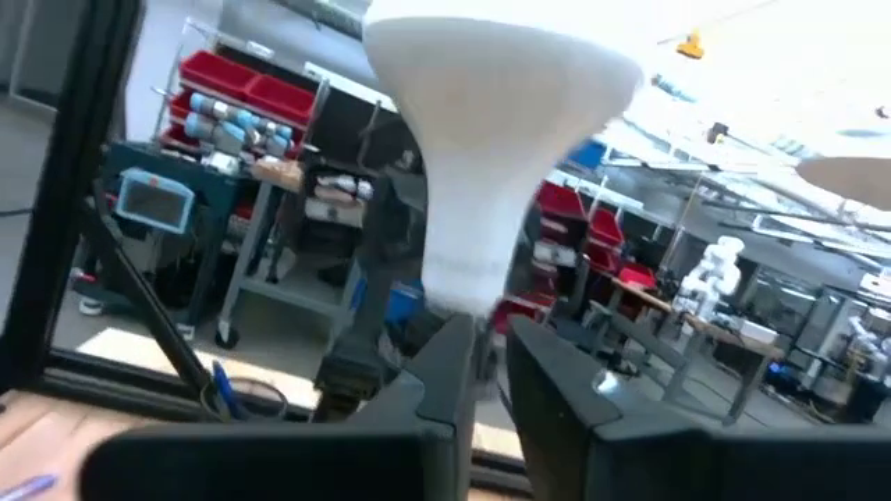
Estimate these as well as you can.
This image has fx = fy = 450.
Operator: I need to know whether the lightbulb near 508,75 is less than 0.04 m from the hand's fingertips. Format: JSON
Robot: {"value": false}
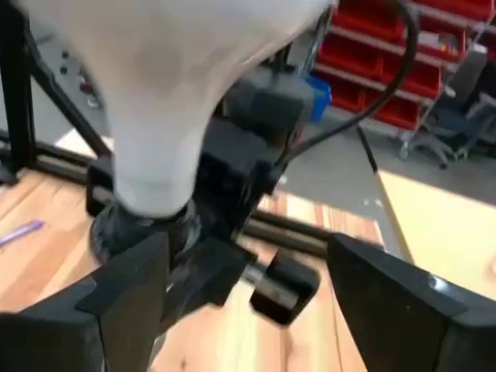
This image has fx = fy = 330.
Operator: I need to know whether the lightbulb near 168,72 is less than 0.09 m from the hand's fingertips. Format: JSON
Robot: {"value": true}
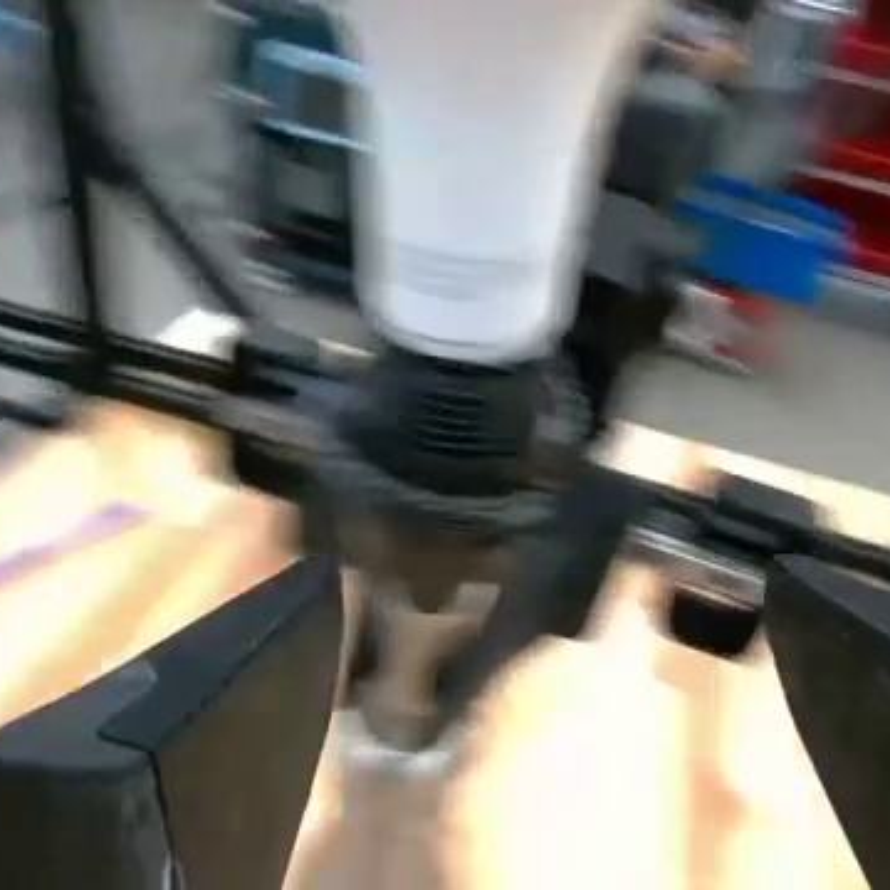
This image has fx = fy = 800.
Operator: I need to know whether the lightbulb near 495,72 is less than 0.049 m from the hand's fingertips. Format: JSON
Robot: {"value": false}
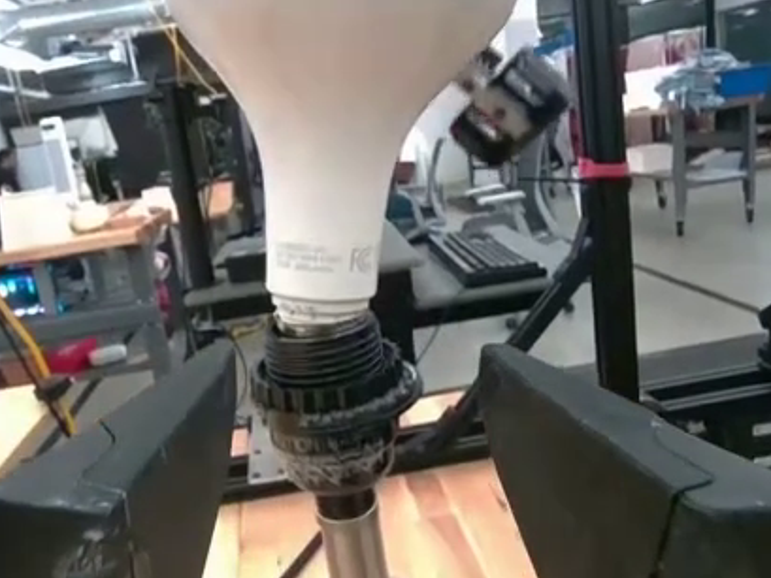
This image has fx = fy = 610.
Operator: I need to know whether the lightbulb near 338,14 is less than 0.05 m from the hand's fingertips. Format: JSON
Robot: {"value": false}
